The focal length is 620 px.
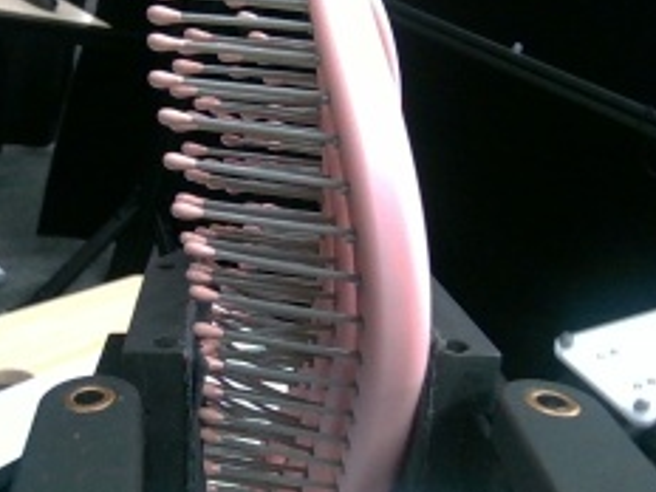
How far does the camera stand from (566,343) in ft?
1.03

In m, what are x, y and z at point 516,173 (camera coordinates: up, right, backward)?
(0.139, 0.358, -1.272)

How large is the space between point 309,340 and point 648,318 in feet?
0.91

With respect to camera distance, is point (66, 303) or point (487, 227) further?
point (487, 227)

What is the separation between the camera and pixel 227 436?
3.55 inches

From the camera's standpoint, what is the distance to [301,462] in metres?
0.09

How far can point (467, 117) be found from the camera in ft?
4.22

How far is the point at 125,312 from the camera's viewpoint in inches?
23.61

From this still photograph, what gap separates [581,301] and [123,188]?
114.1 cm

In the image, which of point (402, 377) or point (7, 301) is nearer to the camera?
point (402, 377)

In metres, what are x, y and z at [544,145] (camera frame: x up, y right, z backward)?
(0.188, 0.398, -1.238)

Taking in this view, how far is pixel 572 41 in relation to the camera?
47.17 inches

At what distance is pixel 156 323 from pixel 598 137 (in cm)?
123.9

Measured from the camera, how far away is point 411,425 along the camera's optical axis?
0.08 m

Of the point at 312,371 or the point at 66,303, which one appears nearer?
the point at 312,371

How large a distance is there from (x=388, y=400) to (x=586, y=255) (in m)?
1.25

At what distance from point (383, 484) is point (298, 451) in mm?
13

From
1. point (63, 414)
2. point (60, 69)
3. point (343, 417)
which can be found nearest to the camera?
point (63, 414)

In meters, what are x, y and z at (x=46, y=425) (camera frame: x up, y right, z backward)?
(-0.020, -0.030, -0.062)

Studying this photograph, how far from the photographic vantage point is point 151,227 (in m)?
1.62

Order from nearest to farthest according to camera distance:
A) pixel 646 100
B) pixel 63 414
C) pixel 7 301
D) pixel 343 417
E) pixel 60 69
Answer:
pixel 63 414
pixel 343 417
pixel 646 100
pixel 7 301
pixel 60 69

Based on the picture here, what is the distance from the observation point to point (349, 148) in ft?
0.26

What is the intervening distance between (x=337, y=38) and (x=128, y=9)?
5.123 feet
